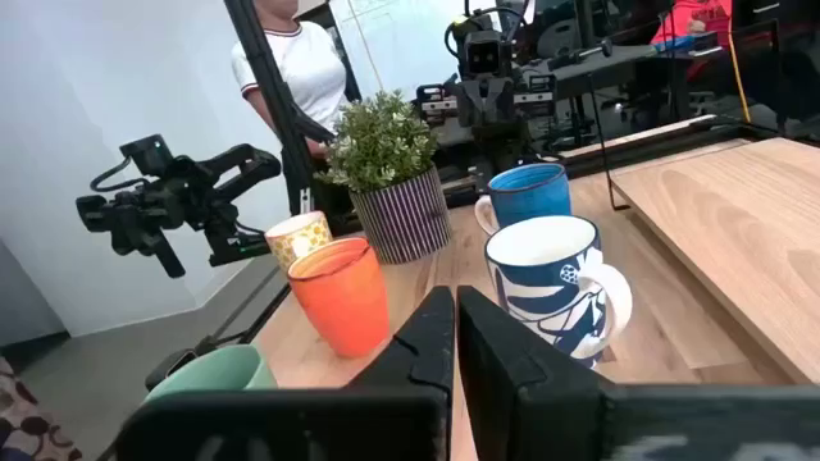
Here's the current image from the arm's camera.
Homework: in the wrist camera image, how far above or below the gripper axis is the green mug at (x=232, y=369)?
down: 156 mm
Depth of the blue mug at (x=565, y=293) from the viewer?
280 mm
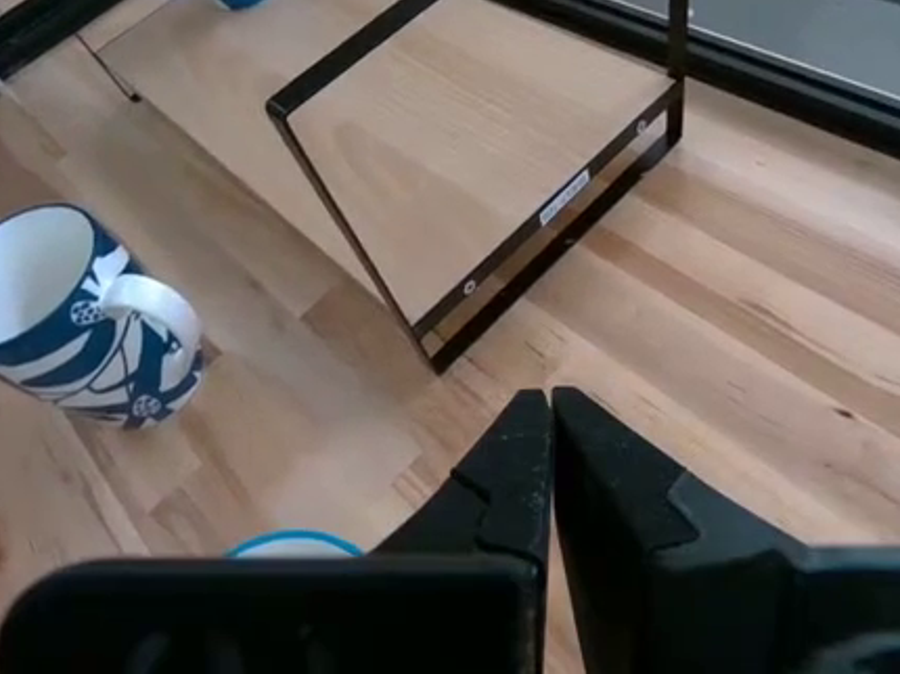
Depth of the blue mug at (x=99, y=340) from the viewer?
307 mm
